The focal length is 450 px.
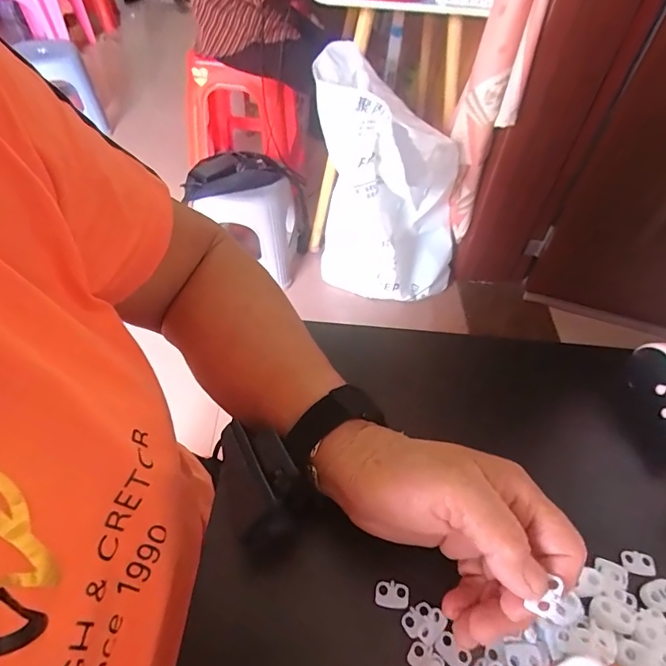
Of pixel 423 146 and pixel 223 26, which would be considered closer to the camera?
pixel 423 146

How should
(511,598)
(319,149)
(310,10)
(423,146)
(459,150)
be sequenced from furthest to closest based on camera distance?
(319,149) → (310,10) → (459,150) → (423,146) → (511,598)

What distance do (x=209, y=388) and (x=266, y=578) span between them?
14.36 inches

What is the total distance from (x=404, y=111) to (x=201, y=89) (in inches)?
26.23

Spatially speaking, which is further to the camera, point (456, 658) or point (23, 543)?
point (456, 658)

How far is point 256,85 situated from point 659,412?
1.459 m

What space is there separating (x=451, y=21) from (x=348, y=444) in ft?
4.216

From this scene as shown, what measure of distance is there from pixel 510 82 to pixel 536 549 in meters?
1.120

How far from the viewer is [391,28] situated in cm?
195.1

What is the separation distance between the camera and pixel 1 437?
0.176 meters

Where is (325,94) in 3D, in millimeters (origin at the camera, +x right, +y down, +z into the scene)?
(-18, -560, 1093)

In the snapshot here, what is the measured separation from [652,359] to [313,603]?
0.461 m

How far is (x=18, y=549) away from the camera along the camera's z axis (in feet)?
0.563

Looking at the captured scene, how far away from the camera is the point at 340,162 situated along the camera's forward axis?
1.152 m

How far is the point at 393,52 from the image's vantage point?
2020 millimetres

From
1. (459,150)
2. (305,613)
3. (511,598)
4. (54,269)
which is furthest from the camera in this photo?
(459,150)

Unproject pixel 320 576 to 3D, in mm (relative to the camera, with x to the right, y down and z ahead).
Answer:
(-16, 311, 564)

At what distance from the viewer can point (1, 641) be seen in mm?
154

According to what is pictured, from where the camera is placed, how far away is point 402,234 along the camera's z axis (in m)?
1.458

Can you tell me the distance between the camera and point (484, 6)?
108.8 cm

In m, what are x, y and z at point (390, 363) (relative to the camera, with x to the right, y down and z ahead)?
(0.052, 0.029, 0.417)

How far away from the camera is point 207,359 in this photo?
0.318 meters

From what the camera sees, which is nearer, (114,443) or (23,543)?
(23,543)
